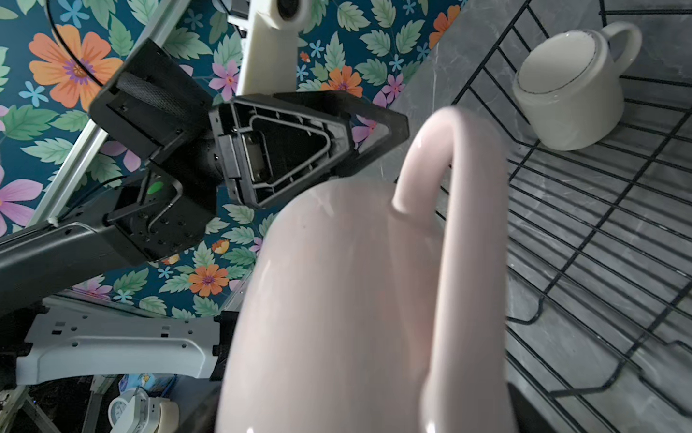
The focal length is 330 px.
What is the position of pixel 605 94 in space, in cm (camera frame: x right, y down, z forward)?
(23.9, -10.5, 29.3)

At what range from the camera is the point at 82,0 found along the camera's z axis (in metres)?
0.492

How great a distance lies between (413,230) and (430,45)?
74.6 cm

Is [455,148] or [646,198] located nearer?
[455,148]

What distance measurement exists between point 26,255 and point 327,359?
342mm

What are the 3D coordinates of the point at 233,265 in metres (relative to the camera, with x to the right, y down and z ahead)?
(-0.259, 0.106, 0.763)

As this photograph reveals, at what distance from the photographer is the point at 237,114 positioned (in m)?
0.208

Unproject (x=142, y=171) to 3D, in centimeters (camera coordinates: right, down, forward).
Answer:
(-18.0, -3.7, 29.4)

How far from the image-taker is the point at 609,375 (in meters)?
0.270

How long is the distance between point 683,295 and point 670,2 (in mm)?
322

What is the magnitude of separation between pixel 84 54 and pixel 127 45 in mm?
63

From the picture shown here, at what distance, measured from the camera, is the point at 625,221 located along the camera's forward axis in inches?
11.97

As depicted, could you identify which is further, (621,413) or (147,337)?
(147,337)

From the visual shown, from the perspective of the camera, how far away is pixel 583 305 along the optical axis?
302mm

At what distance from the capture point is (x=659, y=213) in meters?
0.288

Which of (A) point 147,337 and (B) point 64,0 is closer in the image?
(A) point 147,337

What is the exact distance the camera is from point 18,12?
1.562 feet

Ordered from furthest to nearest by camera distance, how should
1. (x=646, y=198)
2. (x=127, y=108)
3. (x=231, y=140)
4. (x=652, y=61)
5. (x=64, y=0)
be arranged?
(x=64, y=0)
(x=652, y=61)
(x=646, y=198)
(x=127, y=108)
(x=231, y=140)

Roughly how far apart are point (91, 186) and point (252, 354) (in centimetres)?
67.5

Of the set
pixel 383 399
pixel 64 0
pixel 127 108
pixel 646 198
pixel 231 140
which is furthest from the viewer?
pixel 64 0

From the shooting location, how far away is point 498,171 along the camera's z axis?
0.065 meters

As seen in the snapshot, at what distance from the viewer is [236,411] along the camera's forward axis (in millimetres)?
67

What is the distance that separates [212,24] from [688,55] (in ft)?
2.085
